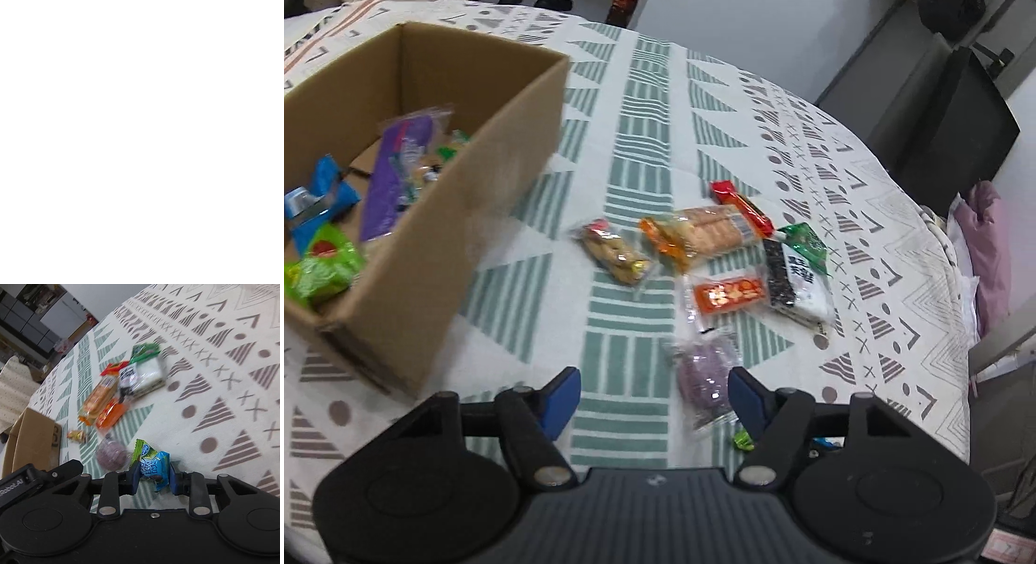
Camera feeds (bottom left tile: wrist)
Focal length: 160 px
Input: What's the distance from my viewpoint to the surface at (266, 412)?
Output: Approx. 119 mm
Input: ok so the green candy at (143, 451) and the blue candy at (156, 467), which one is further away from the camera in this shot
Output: The green candy
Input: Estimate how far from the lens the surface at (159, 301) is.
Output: Approx. 330 mm
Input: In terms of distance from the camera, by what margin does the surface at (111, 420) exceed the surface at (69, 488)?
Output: Approx. 150 mm
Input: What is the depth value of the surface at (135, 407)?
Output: Approx. 228 mm
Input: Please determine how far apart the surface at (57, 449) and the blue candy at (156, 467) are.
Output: Approx. 260 mm
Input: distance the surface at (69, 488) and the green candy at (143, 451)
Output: Approx. 79 mm
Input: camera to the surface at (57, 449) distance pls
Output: Approx. 302 mm
